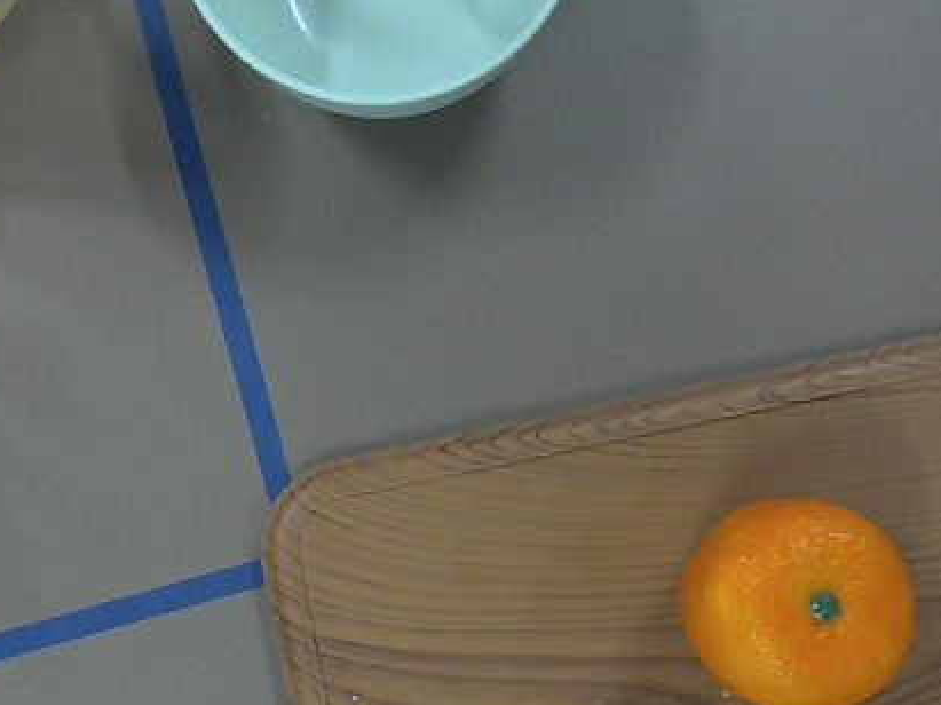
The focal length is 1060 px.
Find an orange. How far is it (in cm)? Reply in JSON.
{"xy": [797, 605], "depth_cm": 32.3}
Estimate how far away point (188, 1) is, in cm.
39.9
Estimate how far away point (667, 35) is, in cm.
40.0
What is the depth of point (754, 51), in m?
0.400
